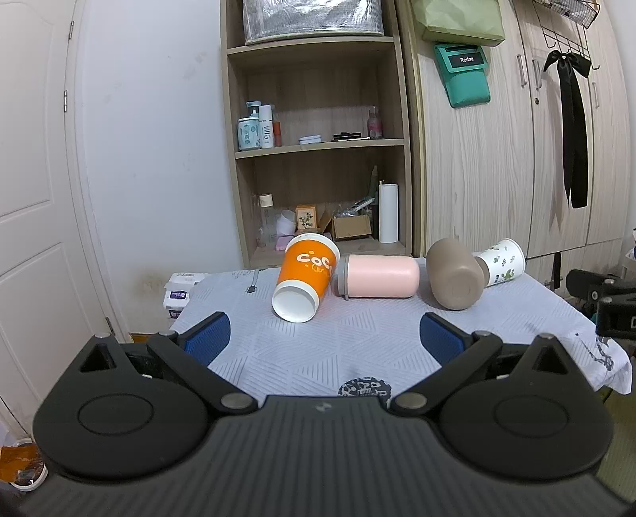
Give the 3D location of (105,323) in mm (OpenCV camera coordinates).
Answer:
(-1056, 385, 1132)

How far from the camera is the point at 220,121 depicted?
1.020m

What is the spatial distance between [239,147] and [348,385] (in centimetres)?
68.4

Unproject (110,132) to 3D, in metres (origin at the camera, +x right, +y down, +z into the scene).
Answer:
(-0.925, -0.494, 0.988)

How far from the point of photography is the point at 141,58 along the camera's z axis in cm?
89.9

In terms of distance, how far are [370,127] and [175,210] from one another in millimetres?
835

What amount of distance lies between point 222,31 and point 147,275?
3.540 feet

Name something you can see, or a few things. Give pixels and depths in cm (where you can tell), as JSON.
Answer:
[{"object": "pale patterned cloth", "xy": [358, 342], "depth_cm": 33.2}, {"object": "pink tumbler", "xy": [380, 276], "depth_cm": 40.6}, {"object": "taupe tumbler", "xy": [455, 279], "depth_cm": 35.2}, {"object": "orange paper cup", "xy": [305, 278], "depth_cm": 38.0}, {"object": "white leaf-print paper cup", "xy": [502, 265], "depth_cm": 39.9}, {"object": "door", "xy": [36, 199]}]

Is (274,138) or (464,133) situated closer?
(464,133)

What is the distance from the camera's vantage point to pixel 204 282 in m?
0.523

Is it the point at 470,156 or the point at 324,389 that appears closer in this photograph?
the point at 324,389

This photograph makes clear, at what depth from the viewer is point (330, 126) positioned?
98.3cm

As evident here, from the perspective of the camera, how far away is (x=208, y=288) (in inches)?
19.38

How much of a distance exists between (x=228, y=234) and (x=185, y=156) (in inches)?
14.40

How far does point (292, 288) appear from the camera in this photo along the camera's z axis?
1.199ft

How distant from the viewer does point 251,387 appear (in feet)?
0.878

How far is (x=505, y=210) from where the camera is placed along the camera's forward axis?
0.747 metres

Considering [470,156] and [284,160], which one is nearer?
[470,156]
